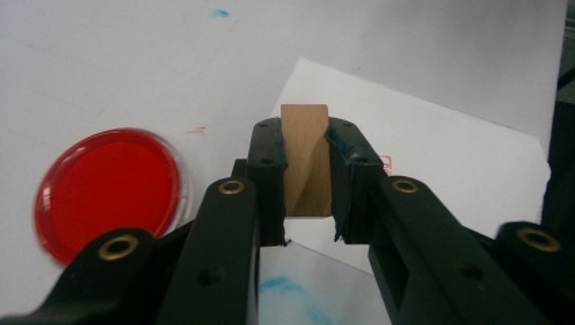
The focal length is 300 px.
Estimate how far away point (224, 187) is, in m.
0.077
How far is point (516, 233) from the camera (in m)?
0.064
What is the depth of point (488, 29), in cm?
20.0
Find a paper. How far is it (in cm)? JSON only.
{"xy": [478, 161], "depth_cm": 16.8}
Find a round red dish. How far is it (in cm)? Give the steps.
Position in the image: (110, 188)
Edge pixels: (35, 213), (178, 169)
Size in the image = √((178 - 35)² + (213 - 169)²) = 150 px
True size ≈ 7.5 cm
Depth = focal length · true size / size in the image = 300 · 7.5 / 150 = 15.0 cm
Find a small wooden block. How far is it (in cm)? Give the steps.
Position in the image: (304, 118)
Edge pixels: (304, 105), (309, 216)
Size in the image = √((309 - 304)² + (216 - 105)²) = 111 px
True size ≈ 3.8 cm
Depth = focal length · true size / size in the image = 300 · 3.8 / 111 = 10.3 cm
